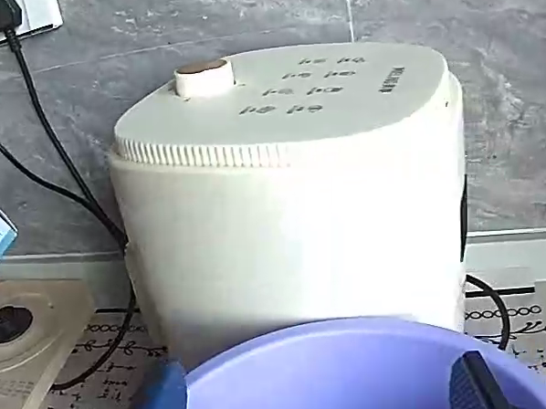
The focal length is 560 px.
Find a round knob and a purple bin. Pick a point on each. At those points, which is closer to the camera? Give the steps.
Round knob: pixel (200, 79), depth ≈ 33.5 cm
Purple bin: pixel (286, 405), depth ≈ 28.4 cm
Compare the depths: 28.4 < 33.5
Closer: purple bin
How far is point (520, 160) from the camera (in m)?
0.49
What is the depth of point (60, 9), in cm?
45.4
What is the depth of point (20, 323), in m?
0.52
